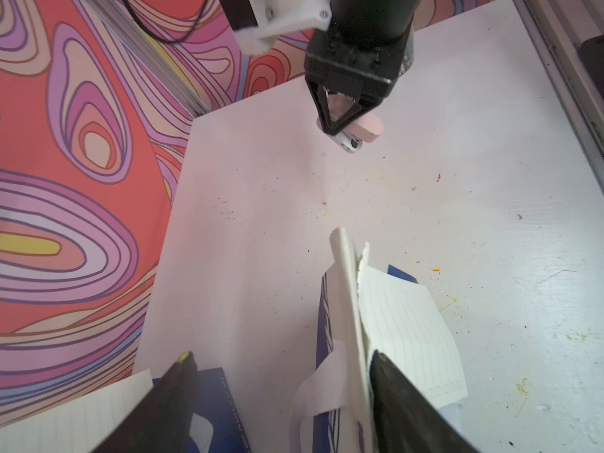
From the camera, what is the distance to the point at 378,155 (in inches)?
17.13

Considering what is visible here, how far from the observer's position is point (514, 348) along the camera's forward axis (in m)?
0.29

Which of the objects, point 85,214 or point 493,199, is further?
point 85,214

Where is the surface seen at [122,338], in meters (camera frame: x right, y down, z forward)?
(-0.353, 0.205, 0.470)

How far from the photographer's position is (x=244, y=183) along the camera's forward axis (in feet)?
1.73

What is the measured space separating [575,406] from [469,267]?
140 mm

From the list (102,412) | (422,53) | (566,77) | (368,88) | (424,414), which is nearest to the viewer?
(424,414)

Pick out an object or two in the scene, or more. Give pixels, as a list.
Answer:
- receipt [410, 333]

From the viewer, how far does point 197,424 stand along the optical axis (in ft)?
0.88

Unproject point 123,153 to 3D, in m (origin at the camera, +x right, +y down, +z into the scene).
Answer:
(-0.384, -0.146, 0.509)

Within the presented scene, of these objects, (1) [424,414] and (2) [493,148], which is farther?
(2) [493,148]

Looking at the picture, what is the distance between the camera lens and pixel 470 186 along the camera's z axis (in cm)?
36.7

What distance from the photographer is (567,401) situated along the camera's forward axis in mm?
268

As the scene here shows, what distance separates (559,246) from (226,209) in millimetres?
497

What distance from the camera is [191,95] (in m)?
0.68

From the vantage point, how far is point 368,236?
392 millimetres

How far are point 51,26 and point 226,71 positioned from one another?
33.7cm

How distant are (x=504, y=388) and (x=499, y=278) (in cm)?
10.9
